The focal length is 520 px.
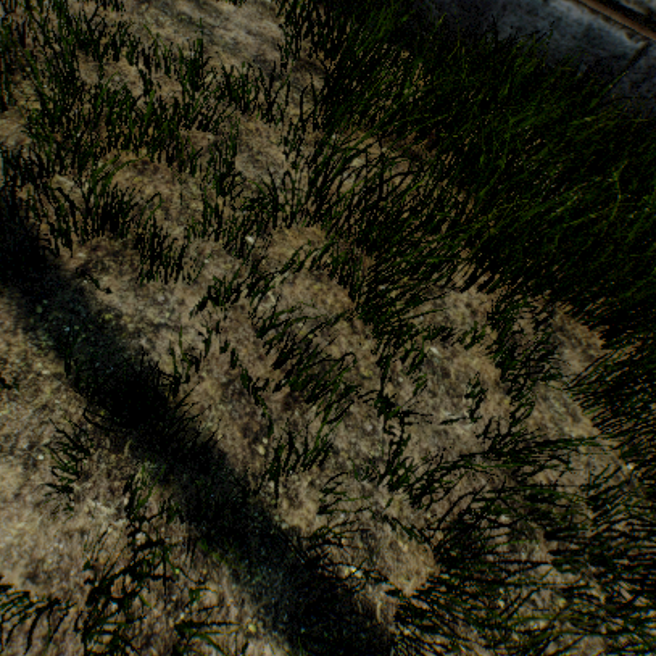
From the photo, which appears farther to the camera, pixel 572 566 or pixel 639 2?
pixel 639 2

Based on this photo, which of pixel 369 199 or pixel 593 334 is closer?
pixel 369 199

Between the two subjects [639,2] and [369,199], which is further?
[639,2]

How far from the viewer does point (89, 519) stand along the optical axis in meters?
1.67

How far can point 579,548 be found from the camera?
201 cm

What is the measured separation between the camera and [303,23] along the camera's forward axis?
3228 mm

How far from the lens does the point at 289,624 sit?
174 cm

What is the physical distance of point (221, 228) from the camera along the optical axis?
7.38 ft

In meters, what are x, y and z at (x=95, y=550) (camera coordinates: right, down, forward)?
(-0.72, 0.67, 1.64)

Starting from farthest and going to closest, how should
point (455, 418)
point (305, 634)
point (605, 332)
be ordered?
1. point (605, 332)
2. point (455, 418)
3. point (305, 634)

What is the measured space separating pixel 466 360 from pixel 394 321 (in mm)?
476

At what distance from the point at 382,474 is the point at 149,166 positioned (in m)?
1.75

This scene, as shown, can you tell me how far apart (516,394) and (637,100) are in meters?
2.38

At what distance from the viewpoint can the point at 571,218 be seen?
2.57 m

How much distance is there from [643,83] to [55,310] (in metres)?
3.71

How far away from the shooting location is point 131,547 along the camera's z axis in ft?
5.50

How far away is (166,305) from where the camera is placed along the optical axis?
209 cm

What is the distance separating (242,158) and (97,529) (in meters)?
1.83

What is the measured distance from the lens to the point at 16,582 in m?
1.53

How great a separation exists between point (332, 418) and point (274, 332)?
0.42 meters

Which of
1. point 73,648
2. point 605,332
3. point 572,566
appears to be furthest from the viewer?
point 605,332

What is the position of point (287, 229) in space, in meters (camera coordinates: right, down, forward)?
(-0.20, -0.50, 2.50)

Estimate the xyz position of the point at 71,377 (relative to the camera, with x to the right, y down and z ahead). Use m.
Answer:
(-0.93, 0.17, 1.83)
